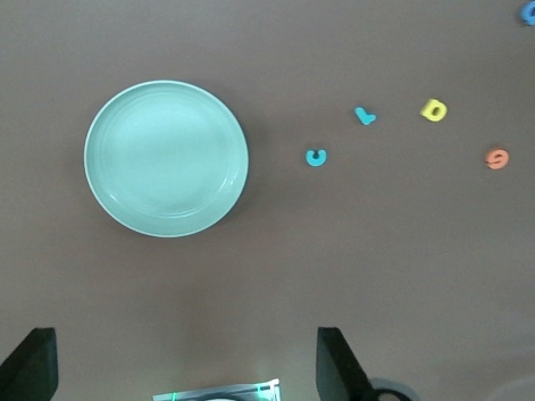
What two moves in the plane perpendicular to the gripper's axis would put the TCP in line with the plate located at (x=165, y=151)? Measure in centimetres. 5.4 cm left / 5.2 cm up.
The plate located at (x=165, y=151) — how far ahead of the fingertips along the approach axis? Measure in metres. 0.392 m.
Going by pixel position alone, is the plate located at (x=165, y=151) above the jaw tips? Yes.
